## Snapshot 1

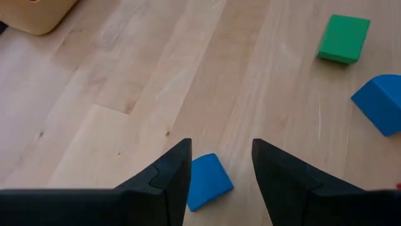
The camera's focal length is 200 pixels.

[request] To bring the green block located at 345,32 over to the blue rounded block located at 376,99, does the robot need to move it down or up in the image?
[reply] Down.
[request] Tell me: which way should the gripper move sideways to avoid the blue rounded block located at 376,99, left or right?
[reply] Left.
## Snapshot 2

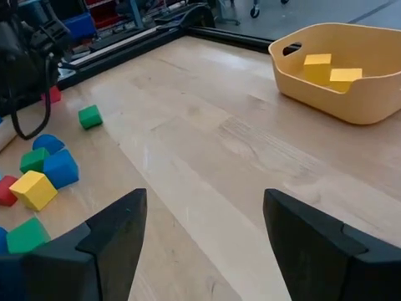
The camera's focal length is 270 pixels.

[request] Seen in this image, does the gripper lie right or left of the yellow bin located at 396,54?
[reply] Left.
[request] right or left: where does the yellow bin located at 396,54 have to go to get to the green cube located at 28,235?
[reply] Left.
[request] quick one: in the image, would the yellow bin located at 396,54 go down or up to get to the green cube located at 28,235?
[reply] Down.
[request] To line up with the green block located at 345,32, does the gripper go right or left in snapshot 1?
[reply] Right.
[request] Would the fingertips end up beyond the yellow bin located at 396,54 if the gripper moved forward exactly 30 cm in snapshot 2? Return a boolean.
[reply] True
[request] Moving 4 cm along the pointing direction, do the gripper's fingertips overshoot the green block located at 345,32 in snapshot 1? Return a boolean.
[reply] False
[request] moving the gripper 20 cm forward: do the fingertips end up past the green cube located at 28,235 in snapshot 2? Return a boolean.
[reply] True
